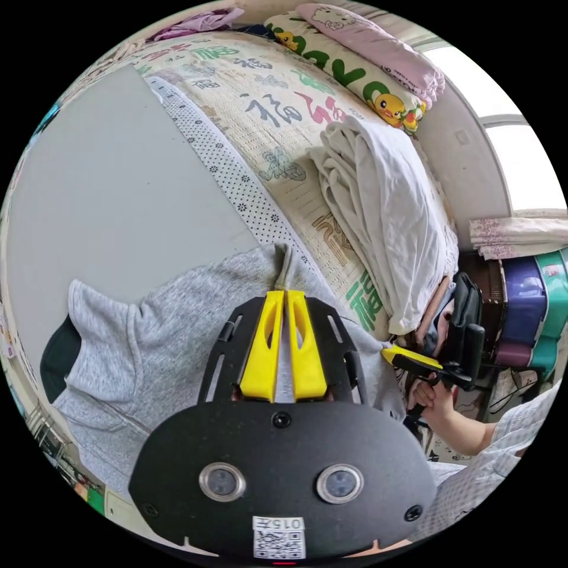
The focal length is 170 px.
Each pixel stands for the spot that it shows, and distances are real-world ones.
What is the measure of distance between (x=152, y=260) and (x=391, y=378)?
386mm

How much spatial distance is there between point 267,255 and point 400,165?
0.211 meters

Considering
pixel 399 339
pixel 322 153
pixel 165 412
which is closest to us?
pixel 165 412

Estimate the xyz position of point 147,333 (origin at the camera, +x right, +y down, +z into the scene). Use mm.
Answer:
(-117, 36, 107)

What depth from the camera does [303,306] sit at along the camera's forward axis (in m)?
0.106

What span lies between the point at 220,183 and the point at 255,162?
0.054 meters

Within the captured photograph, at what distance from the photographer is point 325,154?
0.177 metres

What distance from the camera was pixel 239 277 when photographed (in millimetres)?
147

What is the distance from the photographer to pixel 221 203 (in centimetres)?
14.6

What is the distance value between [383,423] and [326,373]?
1.28 inches

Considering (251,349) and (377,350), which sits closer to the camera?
(251,349)

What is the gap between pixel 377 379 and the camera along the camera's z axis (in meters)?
0.229

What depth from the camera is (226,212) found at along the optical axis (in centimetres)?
14.8

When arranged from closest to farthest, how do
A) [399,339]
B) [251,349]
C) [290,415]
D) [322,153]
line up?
[290,415]
[251,349]
[322,153]
[399,339]

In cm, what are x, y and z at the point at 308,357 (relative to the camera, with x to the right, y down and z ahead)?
(1.1, 3.2, 7.4)

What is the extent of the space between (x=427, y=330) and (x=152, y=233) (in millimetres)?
439

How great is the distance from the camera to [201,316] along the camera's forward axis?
132mm

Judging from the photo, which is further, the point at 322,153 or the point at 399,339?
the point at 399,339

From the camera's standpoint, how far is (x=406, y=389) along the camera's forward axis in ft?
0.853

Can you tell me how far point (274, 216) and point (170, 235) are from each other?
108mm

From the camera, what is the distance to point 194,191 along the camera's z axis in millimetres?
134

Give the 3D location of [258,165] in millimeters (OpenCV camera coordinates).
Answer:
(-33, -146, 162)

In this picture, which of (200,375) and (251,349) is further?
(200,375)
